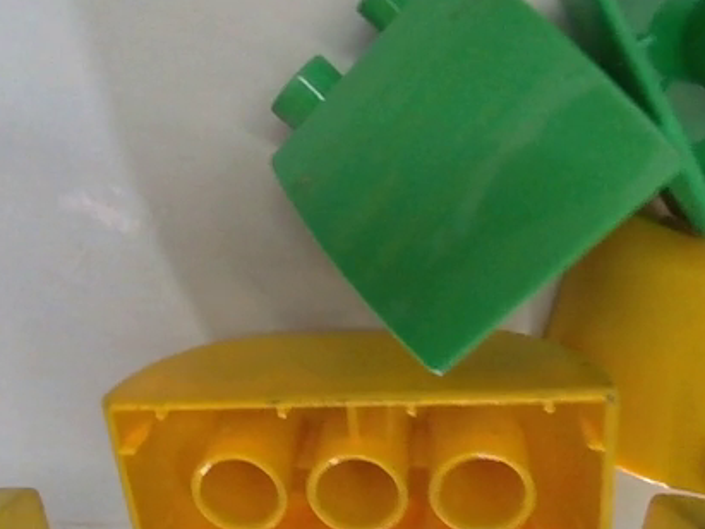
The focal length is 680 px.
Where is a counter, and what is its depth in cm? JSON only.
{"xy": [0, 129], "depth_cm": 10.0}
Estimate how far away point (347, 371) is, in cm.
8.8
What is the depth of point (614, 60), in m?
0.070
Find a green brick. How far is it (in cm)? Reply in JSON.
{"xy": [469, 189], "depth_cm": 6.5}
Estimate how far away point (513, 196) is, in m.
0.064
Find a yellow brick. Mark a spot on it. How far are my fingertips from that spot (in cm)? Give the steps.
Where the fingertips would meet: at (347, 524), depth ≈ 9.4 cm
Yellow brick: at (357, 488), depth ≈ 9.0 cm
Ahead = object depth - fingertip depth = 9.0 - 9.4 = -0.4 cm
Right of the fingertips ≈ 0.1 cm
Down from the fingertips ≈ -0.6 cm
Total distance = √(ahead² + right² + down²) = √((-0.4)² + 0.1² + (-0.6)²) = 0.7 cm
